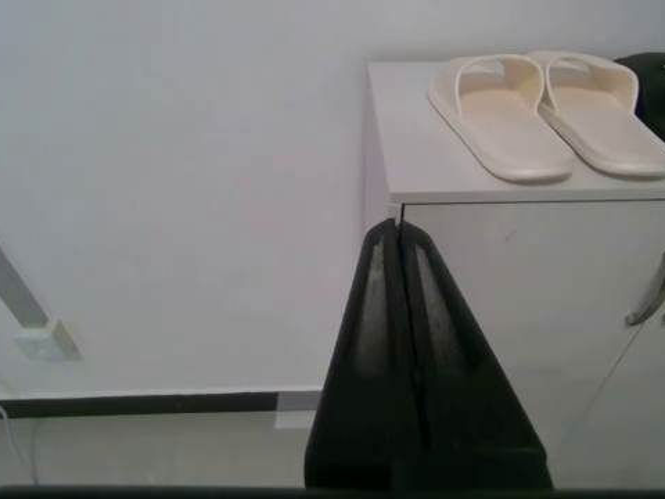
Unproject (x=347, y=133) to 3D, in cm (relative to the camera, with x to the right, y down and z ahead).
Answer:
(1.7, -13.2, 51.9)

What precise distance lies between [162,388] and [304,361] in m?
0.263

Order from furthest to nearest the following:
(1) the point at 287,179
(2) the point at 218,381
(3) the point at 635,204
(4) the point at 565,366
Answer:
(2) the point at 218,381
(1) the point at 287,179
(4) the point at 565,366
(3) the point at 635,204

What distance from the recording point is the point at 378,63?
1.510 feet

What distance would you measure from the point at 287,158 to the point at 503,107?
0.888ft

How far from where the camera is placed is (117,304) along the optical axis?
0.682 metres

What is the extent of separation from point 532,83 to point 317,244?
0.347m

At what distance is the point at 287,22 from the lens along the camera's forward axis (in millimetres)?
450

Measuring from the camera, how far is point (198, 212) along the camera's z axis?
58.3cm

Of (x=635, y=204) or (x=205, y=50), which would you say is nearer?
(x=635, y=204)

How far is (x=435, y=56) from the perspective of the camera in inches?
18.58

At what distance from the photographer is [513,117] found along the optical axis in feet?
1.071

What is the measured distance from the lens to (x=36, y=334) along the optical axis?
0.693m

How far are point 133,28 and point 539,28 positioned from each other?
412 mm

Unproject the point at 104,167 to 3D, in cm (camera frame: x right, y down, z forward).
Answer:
(-26.5, -9.6, 54.1)

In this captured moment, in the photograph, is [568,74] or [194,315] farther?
[194,315]

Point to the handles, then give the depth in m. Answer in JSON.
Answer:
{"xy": [662, 283], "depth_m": 0.327}

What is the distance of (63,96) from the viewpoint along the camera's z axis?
49.0cm
